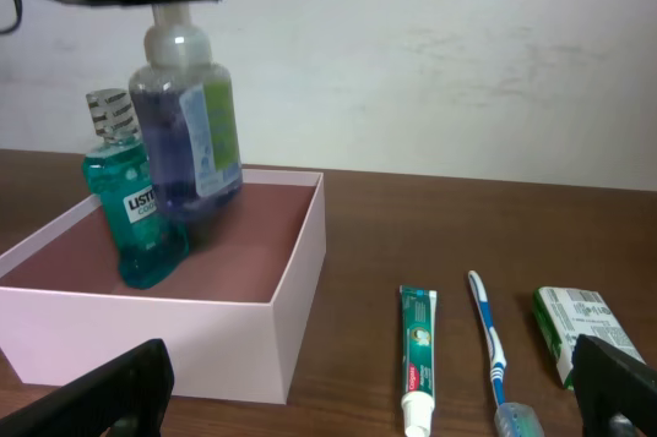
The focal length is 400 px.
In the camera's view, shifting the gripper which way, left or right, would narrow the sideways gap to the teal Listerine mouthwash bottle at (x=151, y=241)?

Left.

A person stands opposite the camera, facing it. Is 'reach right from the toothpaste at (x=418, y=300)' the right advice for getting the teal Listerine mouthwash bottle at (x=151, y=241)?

Yes.

